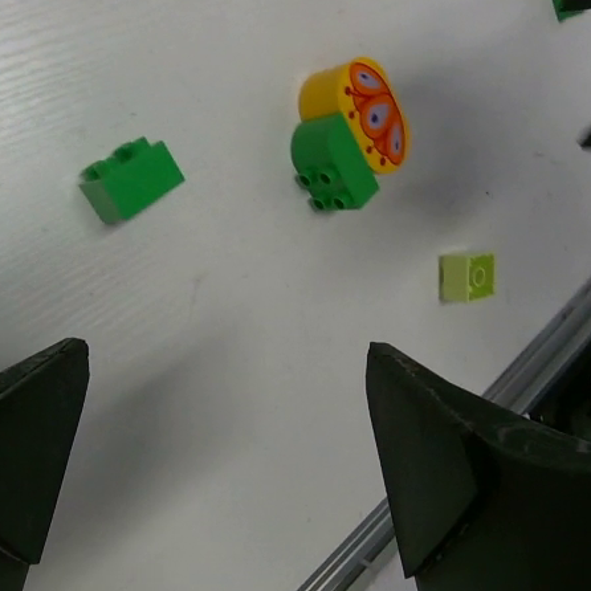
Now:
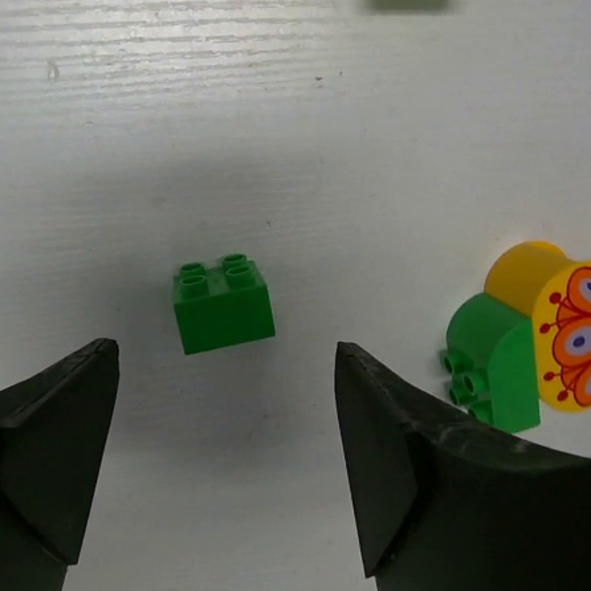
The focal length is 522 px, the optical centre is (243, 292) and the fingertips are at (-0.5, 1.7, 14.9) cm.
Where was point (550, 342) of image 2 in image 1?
[359, 124]
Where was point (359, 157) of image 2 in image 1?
[176, 41]
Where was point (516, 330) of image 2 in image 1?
[334, 126]
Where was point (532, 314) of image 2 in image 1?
[339, 108]
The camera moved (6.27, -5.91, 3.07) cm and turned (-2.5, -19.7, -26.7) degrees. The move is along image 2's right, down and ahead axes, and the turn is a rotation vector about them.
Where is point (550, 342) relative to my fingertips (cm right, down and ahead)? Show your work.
Same point in image 1: (359, 124)
Lens distortion: small
Corrected for the turn = (359, 124) rotated by (2.5, 19.7, 26.7) degrees = (656, 197)
Shift in y = 197 - 342 = -145 px
Pixels from centre = 197 - 292 = -95 px
Depth = (focal length * move down - pixels from centre * move ahead) / shift = (522 * (-5.91) - (-95) * 3.07) / (-145) = (-3085.02 - (-291.65)) / (-145) = -2793.37 / (-145) = 19.3 cm
Right of the camera ≈ 11.5 cm
Down from the camera ≈ 1.9 cm
Offset = (right, down, depth) - fingertips = (11.5, 1.9, 19.3) - (-0.5, 1.7, 14.9) = (12.0, 0.2, 4.4) cm
Between the fingers? no
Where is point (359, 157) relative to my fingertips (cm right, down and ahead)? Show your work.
Same point in image 1: (176, 41)
Lens distortion: small
Corrected for the turn = (176, 41) rotated by (2.5, 19.7, 26.7) degrees = (489, 38)
Shift in x = 489 - 359 = 130 px
Pixels from centre = 489 - 243 = 246 px
Depth = (focal length * move right - pixels from centre * move ahead) / shift = (522 * 6.27 - 246 * 3.07) / 130 = (3272.94 - 755.22) / 130 = 2517.72 / 130 = 19.4 cm
Right of the camera = (x - centre x) * depth / focal length = (359 - 243) * 19.4 / 522 = 4.3 cm
Down from the camera = (y - centre y) * depth / focal length = (157 - 292) * 19.4 / 522 = -5.0 cm
Offset = (right, down, depth) - fingertips = (4.3, -5.0, 19.4) - (-0.5, 1.7, 14.9) = (4.8, -6.7, 4.5) cm
Between the fingers? no
